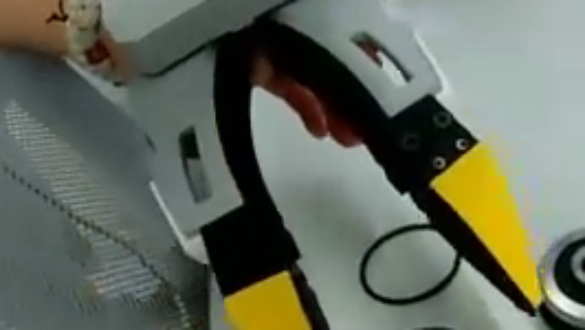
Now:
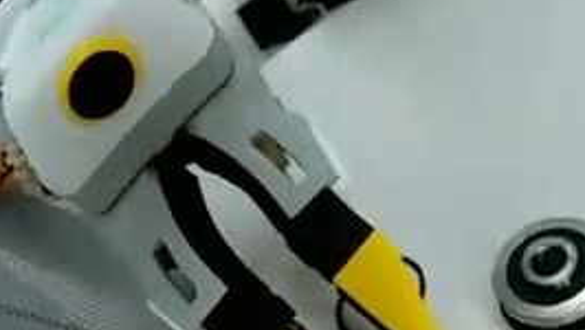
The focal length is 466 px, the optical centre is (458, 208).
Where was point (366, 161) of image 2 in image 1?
hidden
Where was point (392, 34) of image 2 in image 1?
[468, 16]
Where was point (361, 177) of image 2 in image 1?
hidden
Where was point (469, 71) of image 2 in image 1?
[541, 70]
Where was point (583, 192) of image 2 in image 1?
out of view
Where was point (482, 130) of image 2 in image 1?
[546, 128]
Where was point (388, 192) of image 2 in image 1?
hidden
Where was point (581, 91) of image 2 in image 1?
out of view
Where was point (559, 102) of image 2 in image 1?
out of view
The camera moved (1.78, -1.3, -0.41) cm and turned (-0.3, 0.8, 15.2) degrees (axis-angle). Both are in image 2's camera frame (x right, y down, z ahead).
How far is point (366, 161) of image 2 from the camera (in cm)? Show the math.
Same point in image 1: hidden, so can't triangulate
Depth by eye ≈ 27.3 cm
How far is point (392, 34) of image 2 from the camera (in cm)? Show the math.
Same point in image 1: (468, 16)
Lens distortion: too large to triangulate
Depth by eye ≈ 40.8 cm
